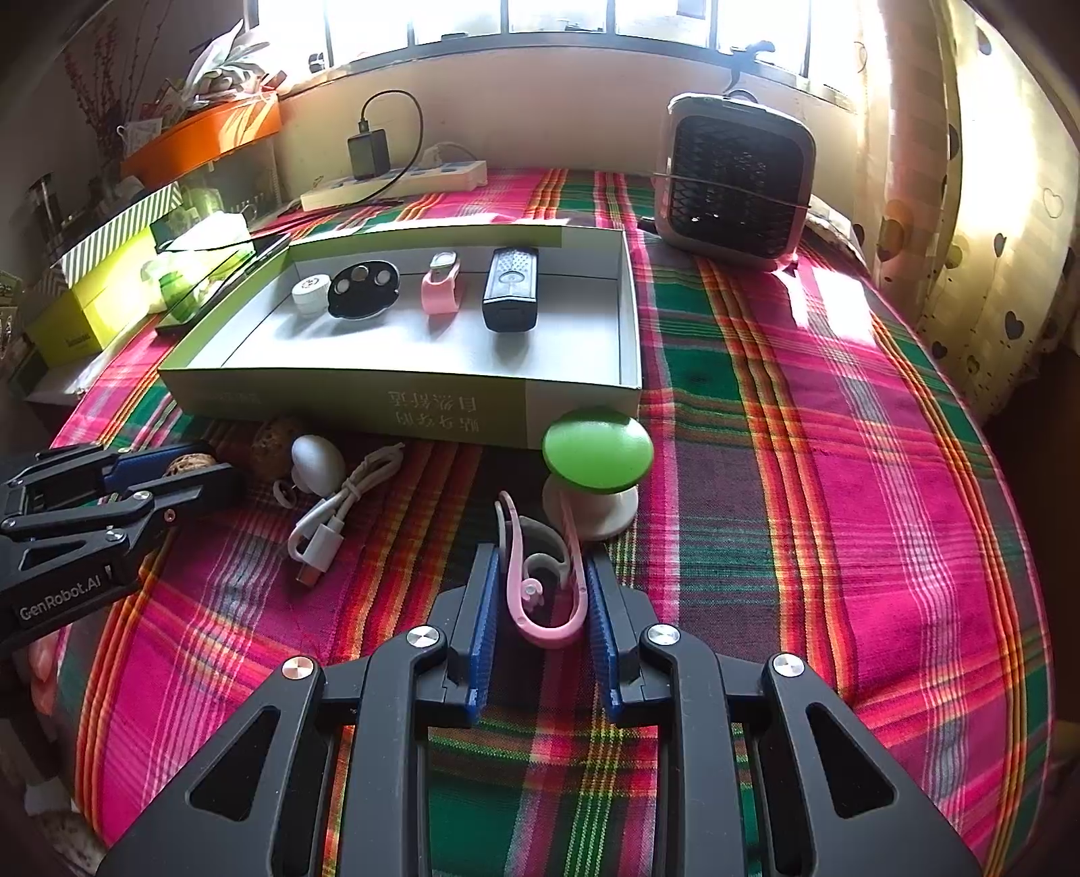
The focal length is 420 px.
distance the pink clip near (x=523, y=591) to the black remote near (x=511, y=281)	15.5 centimetres
width across the black remote near (x=511, y=281)	2.5 centimetres
closer to viewer the pink clip near (x=523, y=591) vs the black remote near (x=511, y=281)	The pink clip
the small heater near (x=736, y=162) z distance from camera	21.2 centimetres
